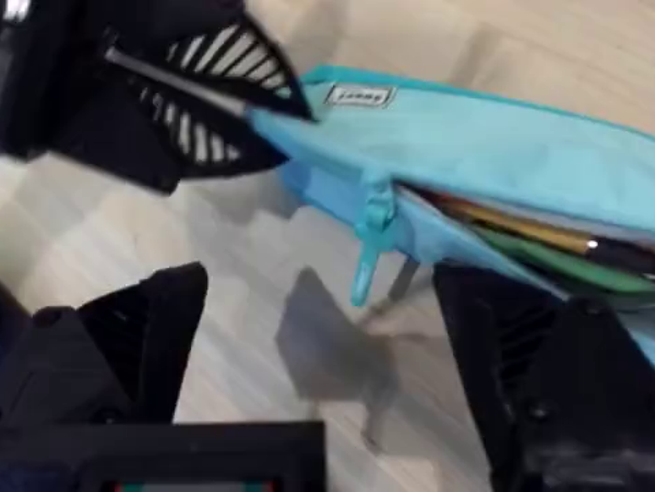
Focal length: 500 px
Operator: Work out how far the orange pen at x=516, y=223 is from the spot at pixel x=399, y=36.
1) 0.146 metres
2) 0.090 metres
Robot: 1)
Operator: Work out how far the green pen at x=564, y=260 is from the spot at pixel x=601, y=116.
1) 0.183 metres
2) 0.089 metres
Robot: 2)
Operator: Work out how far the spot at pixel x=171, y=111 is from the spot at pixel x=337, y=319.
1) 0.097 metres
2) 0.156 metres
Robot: 2)
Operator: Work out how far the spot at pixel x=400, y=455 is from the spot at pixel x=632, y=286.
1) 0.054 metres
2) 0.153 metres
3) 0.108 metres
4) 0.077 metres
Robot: 2)
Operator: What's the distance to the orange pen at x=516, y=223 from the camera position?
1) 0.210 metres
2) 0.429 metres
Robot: 1)
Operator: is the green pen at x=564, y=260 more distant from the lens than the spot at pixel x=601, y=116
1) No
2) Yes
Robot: 1)
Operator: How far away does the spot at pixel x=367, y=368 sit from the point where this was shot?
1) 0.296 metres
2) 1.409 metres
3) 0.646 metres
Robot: 1)
